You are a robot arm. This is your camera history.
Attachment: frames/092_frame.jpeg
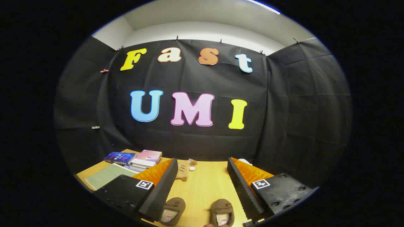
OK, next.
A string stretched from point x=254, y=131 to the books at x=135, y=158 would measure 41 in.
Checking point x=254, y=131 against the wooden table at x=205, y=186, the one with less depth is the wooden table at x=205, y=186.
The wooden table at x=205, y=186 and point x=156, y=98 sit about 32 in from each other.
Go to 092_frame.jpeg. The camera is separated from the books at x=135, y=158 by 20 in.
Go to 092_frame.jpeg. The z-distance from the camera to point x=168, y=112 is 32 in.
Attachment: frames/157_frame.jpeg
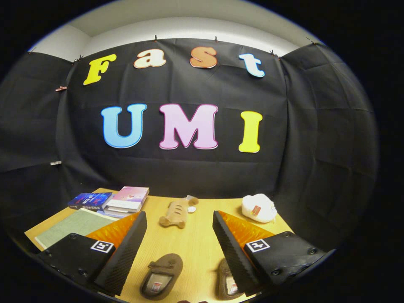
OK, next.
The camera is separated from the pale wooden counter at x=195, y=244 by 16 in.
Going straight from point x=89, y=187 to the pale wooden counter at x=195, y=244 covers 39 in.
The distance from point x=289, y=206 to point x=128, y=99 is 56 in.
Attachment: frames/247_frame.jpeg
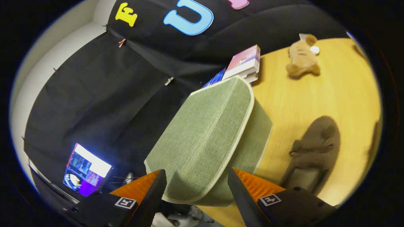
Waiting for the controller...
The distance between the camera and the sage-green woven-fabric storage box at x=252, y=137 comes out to 9 in.
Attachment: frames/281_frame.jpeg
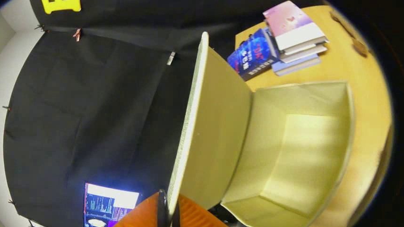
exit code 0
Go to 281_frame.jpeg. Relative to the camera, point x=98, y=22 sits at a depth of 25 in.
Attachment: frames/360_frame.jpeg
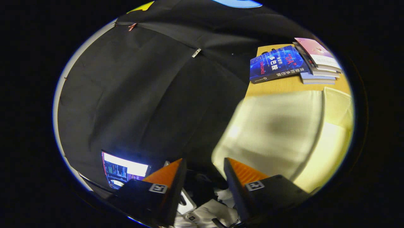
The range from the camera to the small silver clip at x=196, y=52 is 26 in.
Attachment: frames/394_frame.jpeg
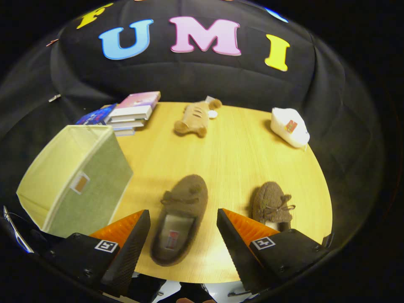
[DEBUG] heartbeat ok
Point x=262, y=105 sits 30 in from the camera.
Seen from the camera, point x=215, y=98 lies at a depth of 29 in.
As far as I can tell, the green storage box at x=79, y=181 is 6 in from the camera.
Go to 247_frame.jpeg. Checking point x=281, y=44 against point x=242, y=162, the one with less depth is point x=242, y=162.
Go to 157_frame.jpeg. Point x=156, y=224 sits 20 in from the camera.
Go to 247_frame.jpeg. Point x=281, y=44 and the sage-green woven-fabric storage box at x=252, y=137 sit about 26 in from each other.
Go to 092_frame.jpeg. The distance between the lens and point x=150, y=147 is 33 in.
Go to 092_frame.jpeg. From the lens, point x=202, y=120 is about 34 in away.
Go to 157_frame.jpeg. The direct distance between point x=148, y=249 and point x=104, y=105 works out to 39 in.
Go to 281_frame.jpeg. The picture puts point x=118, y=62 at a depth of 32 in.
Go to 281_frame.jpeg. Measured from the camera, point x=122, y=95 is 32 in away.
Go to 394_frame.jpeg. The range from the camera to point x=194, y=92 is 28 in.
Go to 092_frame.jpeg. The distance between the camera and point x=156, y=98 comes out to 31 in.
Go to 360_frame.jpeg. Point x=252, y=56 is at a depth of 24 in.
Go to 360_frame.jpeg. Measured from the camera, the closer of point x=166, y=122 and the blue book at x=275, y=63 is the blue book at x=275, y=63.
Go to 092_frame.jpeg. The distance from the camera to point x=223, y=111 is 34 in.
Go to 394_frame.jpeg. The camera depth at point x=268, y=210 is 9 in.
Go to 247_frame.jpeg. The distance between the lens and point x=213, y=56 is 33 in.
